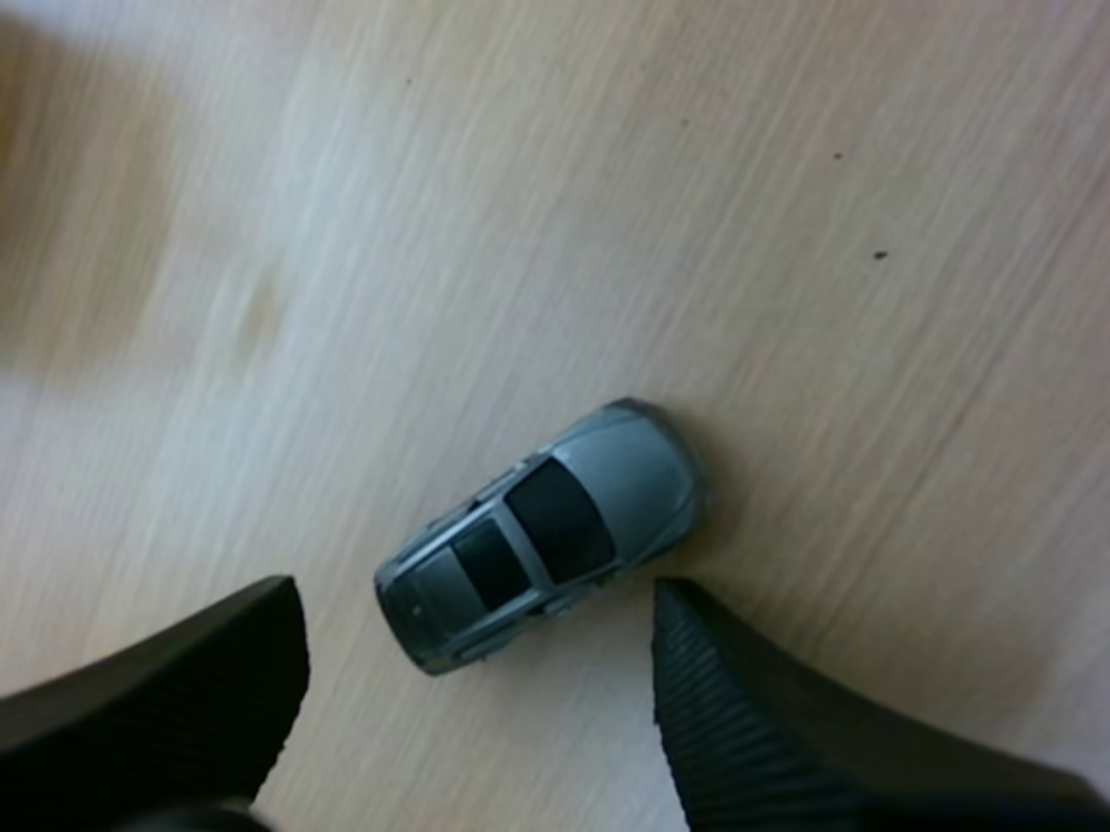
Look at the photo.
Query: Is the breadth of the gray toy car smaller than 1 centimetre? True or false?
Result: False.
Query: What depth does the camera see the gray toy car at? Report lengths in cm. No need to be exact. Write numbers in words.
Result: Ten centimetres.
